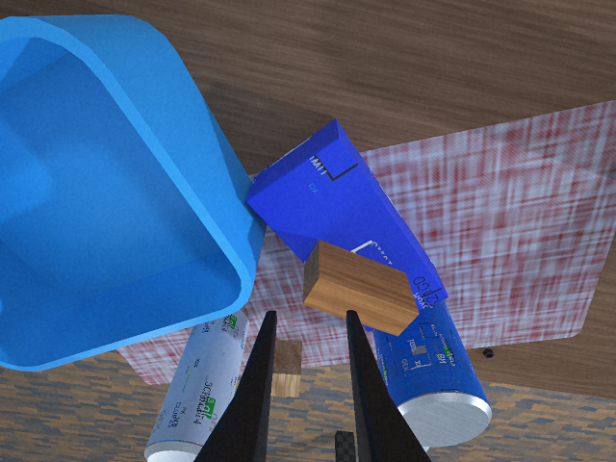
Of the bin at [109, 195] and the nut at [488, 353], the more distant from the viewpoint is the nut.
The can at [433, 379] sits 9 in from the camera.
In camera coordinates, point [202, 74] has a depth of 8 in.
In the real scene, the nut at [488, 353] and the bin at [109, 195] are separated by 16 in, point to point.
